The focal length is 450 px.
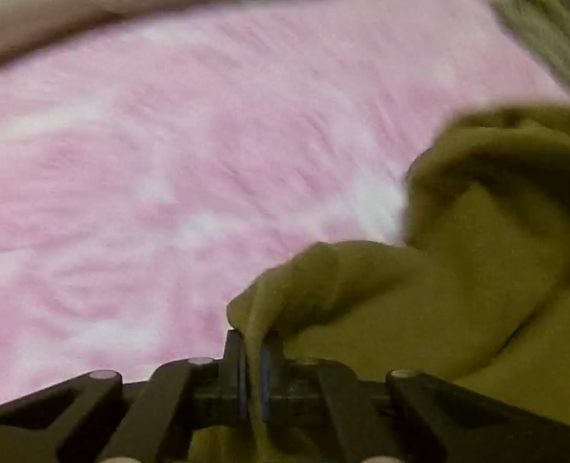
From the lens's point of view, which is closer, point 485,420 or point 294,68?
point 485,420

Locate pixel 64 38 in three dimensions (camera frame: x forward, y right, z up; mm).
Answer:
(400, -228, 205)

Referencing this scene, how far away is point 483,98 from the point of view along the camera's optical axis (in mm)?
369

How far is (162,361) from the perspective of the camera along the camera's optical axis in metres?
0.202

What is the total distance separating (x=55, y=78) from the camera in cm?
35.7

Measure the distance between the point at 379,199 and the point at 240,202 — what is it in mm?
87

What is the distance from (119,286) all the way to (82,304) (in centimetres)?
2.3

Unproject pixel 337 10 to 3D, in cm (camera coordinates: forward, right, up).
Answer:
(46.7, 6.3, 25.2)

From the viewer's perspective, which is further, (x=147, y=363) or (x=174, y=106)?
(x=174, y=106)

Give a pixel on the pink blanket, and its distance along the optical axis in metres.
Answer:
(32,222), 0.249 metres

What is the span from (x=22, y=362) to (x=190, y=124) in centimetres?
19.9

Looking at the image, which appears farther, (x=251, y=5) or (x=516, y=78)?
(x=251, y=5)

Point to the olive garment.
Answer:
(530, 282)

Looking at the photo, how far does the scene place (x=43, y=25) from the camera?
367 millimetres

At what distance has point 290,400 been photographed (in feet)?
0.312

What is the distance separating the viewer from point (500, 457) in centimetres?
6.0

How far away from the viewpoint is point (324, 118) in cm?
32.8

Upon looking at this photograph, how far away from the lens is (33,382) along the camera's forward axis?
18.6cm

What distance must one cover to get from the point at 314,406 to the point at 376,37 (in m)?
0.418
